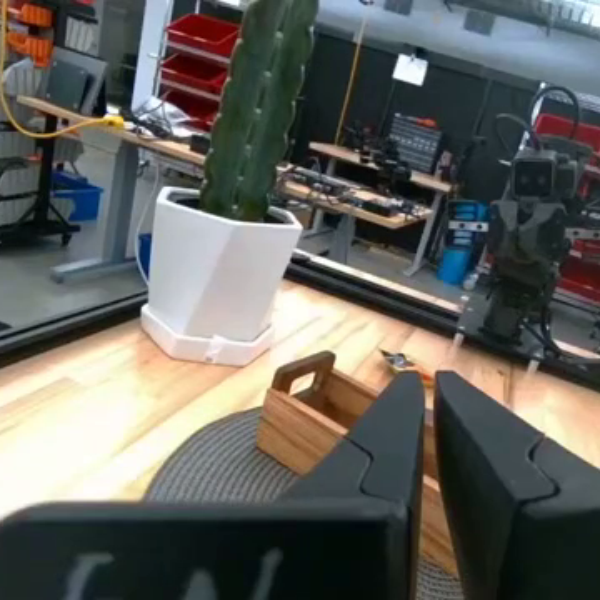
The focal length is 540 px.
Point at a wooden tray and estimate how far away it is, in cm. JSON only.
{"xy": [312, 415], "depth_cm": 37.4}
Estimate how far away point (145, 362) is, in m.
0.477
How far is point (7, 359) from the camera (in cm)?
41.3
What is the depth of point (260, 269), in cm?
49.0
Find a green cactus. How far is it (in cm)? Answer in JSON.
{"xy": [270, 55], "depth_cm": 44.3}
